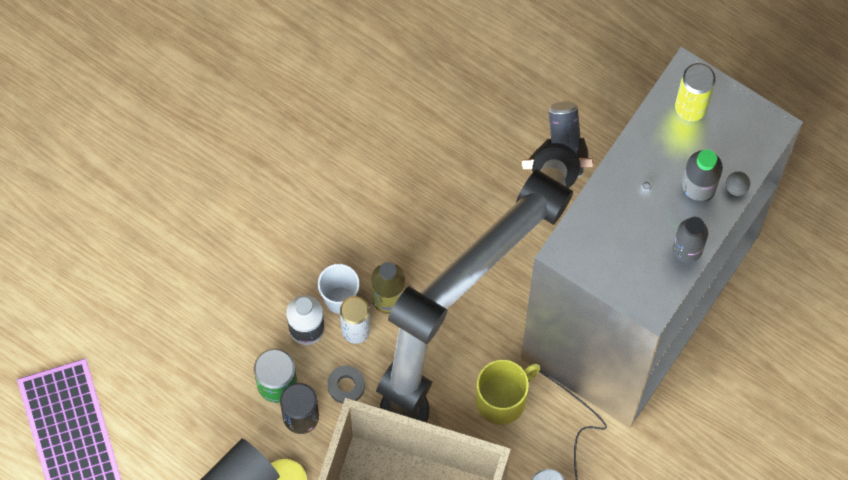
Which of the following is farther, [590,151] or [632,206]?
[590,151]

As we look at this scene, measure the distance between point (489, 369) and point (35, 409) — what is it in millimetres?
824

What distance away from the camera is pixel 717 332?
5.073 m

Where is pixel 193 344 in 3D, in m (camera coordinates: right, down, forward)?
(-0.421, 0.191, 5.063)

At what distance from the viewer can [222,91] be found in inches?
205.23

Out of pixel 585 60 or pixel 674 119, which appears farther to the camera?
pixel 585 60

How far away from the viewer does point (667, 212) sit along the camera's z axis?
14.756 feet

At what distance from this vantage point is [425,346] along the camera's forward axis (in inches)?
182.23

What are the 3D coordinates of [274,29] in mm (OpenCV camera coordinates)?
(-283, -399, 5251)

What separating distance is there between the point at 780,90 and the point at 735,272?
0.371 meters

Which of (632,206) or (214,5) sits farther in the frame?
(214,5)

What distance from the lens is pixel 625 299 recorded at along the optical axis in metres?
4.453

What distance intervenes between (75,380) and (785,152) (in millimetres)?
1351

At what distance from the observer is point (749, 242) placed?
5.117 metres

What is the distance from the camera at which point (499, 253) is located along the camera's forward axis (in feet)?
15.226

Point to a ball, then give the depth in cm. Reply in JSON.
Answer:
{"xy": [738, 183], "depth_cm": 447.2}

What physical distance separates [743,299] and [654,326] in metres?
0.689

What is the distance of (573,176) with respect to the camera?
15.920 ft
